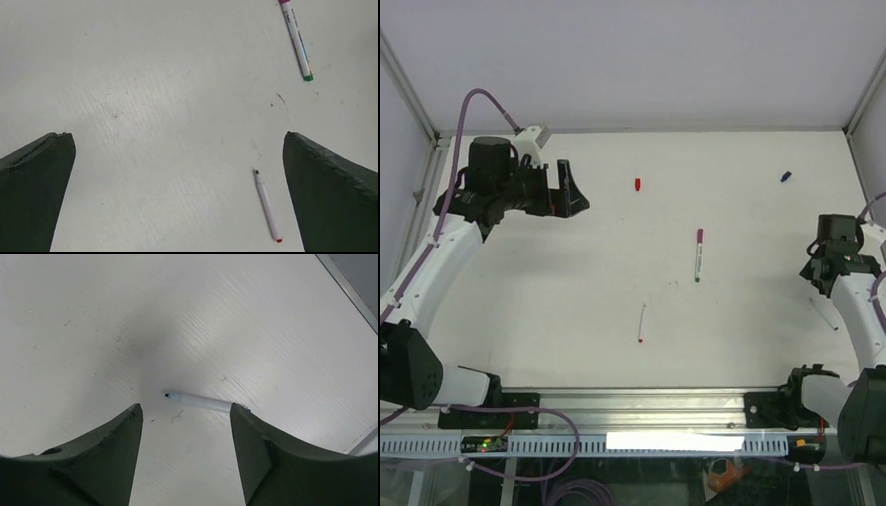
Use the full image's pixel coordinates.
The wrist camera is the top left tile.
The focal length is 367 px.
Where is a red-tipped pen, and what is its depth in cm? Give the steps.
Location: (267, 194)
Opposite edges: (254, 168), (278, 242)
Size in pixels = sqrt((278 - 254)**2 + (242 - 168)**2) = 78 px
True size ~ 8.8 cm
Distance = focal length * true size / size in pixels = 367 * 8.8 / 78 = 41.4 cm
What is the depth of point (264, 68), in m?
0.422
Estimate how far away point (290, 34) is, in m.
0.438
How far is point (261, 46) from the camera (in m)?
0.422
